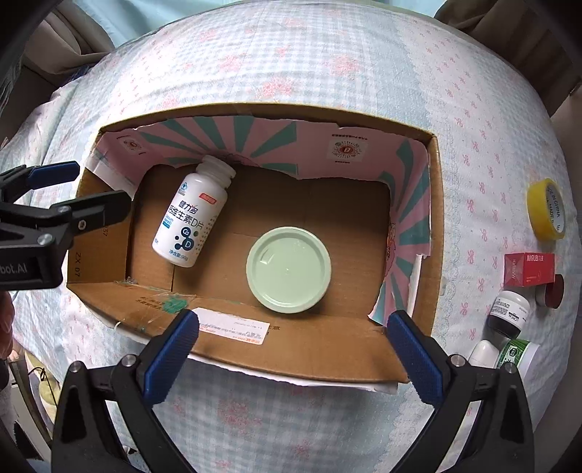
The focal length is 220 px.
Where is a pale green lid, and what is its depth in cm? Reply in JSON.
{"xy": [288, 268], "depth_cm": 17.4}
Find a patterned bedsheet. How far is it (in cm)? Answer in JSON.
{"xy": [291, 66], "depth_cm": 22.9}
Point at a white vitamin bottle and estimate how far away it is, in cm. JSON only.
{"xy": [191, 215], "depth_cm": 18.2}
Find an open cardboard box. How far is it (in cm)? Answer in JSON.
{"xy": [291, 346], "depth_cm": 13.9}
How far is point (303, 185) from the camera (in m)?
0.212
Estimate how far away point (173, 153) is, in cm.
19.2
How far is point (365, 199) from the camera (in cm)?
20.6
